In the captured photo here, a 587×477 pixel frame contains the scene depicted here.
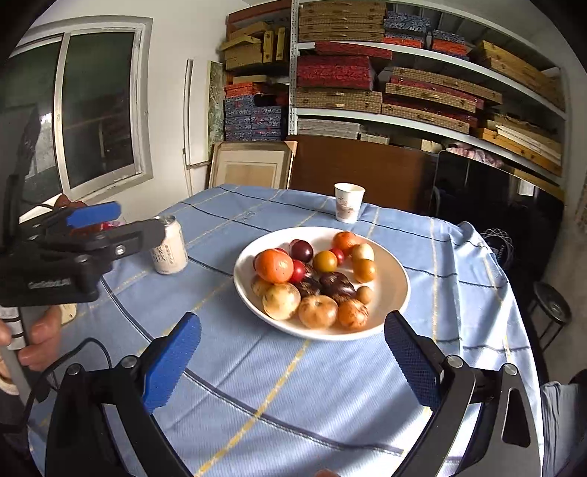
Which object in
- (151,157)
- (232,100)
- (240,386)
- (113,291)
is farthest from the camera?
(232,100)

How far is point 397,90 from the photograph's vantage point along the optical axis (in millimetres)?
987

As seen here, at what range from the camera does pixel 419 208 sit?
3.874 ft

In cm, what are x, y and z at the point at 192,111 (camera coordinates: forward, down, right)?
(134.0, -91.1, -71.2)

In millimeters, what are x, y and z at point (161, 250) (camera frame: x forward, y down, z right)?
(326, 17, -213)

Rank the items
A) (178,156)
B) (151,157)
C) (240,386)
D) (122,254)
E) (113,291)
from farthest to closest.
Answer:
(178,156) > (151,157) > (113,291) > (240,386) > (122,254)

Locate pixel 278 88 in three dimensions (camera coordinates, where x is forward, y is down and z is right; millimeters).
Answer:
(1625, -1256, -122)

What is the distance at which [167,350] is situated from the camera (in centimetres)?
7.3

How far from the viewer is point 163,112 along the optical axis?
116.3 cm

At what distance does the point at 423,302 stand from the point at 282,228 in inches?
13.11

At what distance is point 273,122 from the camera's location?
1473 millimetres

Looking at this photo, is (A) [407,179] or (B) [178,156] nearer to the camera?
(A) [407,179]

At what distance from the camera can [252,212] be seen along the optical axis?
0.595 meters

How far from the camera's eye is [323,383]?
0.674 feet

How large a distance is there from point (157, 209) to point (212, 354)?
1445 millimetres

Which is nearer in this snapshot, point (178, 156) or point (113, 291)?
point (113, 291)

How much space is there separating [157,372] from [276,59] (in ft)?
5.767

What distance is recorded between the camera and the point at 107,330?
0.229m

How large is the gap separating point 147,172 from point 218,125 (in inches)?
26.59

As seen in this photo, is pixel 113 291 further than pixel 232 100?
No

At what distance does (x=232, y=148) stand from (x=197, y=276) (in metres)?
1.413

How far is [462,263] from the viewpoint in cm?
39.1

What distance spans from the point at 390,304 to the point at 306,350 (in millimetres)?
130
